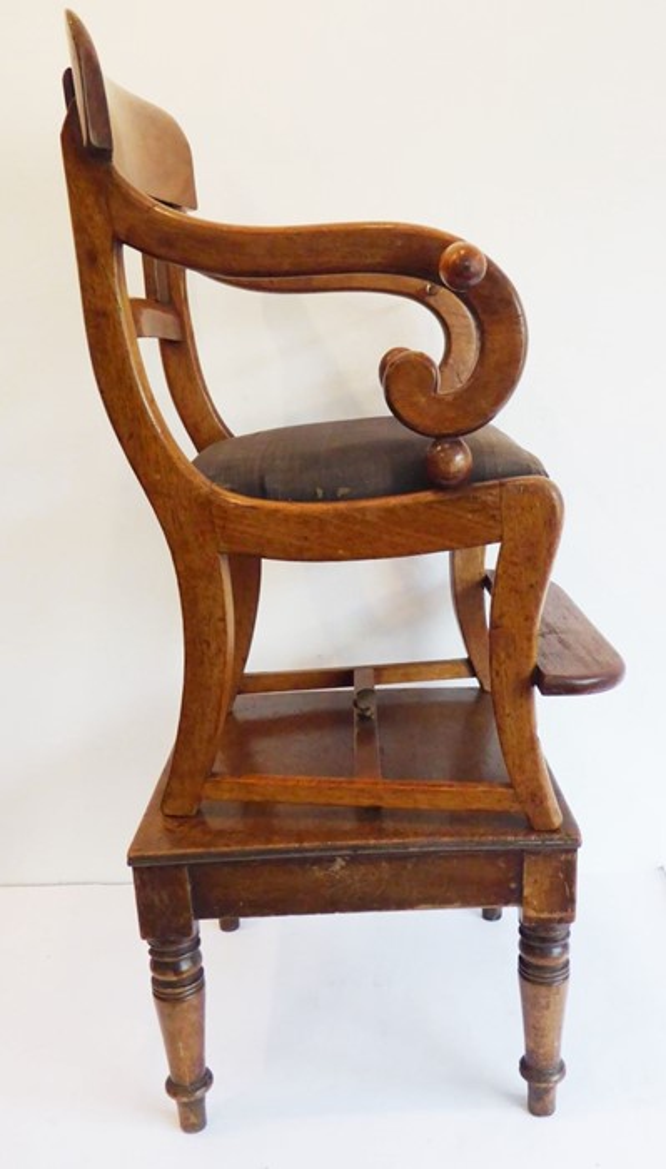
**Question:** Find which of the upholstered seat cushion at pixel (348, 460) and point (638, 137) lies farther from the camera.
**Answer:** That's point (638, 137).

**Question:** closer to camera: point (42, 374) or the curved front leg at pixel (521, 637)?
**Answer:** The curved front leg at pixel (521, 637) is closer.

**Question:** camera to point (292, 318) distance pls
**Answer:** It's roughly 1203 millimetres from the lens.

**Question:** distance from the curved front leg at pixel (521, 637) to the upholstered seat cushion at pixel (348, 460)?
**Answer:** Just about 207 millimetres.

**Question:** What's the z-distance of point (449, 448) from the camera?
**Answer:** Close to 807 millimetres.

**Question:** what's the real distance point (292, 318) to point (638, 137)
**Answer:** roughly 429 millimetres

